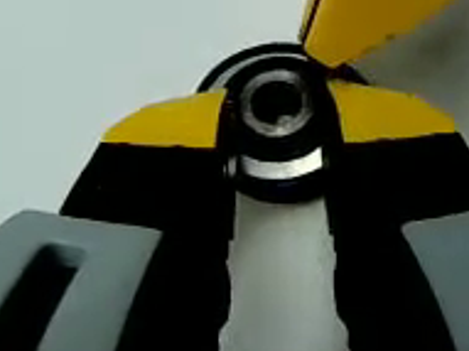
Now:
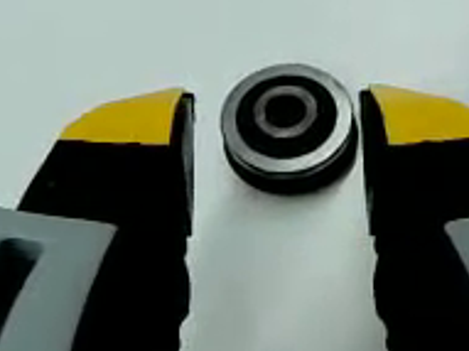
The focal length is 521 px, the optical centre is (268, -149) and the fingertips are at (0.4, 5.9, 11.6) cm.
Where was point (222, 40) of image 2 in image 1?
[184, 24]
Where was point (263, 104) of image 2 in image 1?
[250, 94]
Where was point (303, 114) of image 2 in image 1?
[291, 106]
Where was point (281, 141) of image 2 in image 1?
[270, 136]
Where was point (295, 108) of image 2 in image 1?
[281, 100]
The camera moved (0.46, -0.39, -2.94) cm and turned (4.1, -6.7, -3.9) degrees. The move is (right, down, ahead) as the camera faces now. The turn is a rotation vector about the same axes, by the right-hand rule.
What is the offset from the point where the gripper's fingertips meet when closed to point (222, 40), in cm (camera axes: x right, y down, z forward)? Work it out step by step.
Match in image 1: (184, 24)
Lens distortion: large, but it has little effect on this depth
Without the rotation = (184, 24) rotated by (-4.1, 6.7, 3.9) degrees = (231, 60)
Shift in y = 60 - 40 = 20 px
Pixels from centre = 60 - (-149) = 209 px
Depth = (focal length * move down - pixels from centre * move ahead) / shift = (521 * (-0.39) - 209 * (-2.94)) / 20 = (-203.19 - (-614.46)) / 20 = 411.27 / 20 = 20.6 cm
Right of the camera ~ -1.9 cm
Down from the camera ~ 7.9 cm
From the fingertips = (right, down, depth) - fingertips = (-1.9, 7.9, 20.6) - (0.4, 5.9, 11.6) = (-2.3, 2.0, 9.0) cm
Is that point where the fingertips would close? no
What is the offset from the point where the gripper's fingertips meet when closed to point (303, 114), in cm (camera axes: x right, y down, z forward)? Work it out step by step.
Match in image 1: (291, 106)
Lens distortion: large, but it has little effect on this depth
Without the rotation = (291, 106) rotated by (-4.1, 6.7, 3.9) degrees = (335, 160)
Shift in y = 160 - 114 = 46 px
Pixels from centre = 160 - (-149) = 309 px
Depth = (focal length * move down - pixels from centre * move ahead) / shift = (521 * (-0.39) - 309 * (-2.94)) / 46 = (-203.19 - (-908.46)) / 46 = 705.27 / 46 = 15.3 cm
Right of the camera ~ 1.1 cm
Down from the camera ~ 8.5 cm
From the fingertips = (right, down, depth) - fingertips = (1.1, 8.5, 15.3) - (0.4, 5.9, 11.6) = (0.7, 2.6, 3.7) cm
Is that point where the fingertips would close? no
